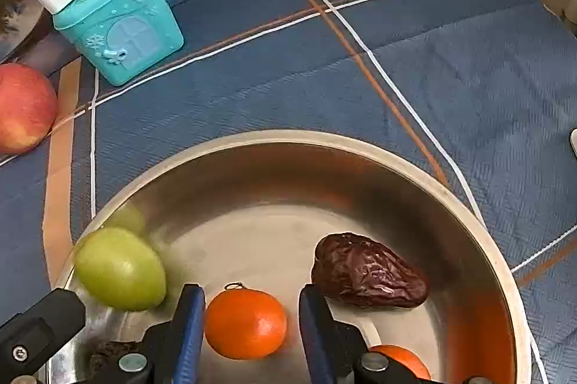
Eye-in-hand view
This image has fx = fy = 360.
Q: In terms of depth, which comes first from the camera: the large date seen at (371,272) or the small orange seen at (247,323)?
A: The small orange
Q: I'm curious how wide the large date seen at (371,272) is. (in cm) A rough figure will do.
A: 3 cm
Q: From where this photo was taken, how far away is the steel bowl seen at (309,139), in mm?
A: 163 mm
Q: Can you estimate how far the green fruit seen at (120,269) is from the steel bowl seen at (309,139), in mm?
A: 102 mm
